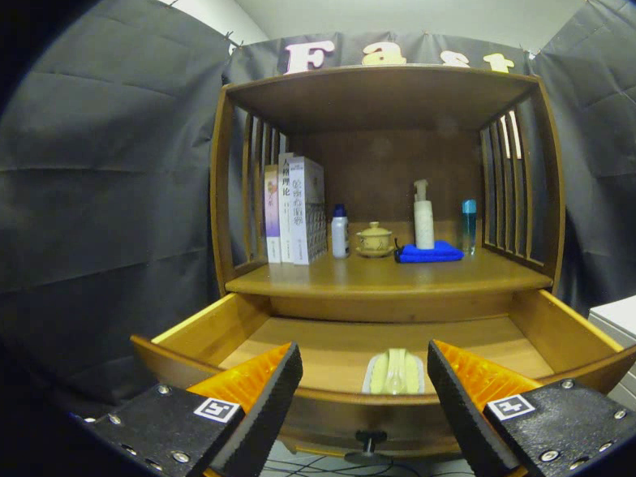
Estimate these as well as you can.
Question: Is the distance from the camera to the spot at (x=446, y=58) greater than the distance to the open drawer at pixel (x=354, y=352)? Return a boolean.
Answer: True

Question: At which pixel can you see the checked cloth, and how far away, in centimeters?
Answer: No checked cloth in this image.

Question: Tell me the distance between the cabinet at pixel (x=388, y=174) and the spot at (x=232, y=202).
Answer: 62.4 cm.

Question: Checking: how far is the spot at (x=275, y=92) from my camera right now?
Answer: 40.3 cm.

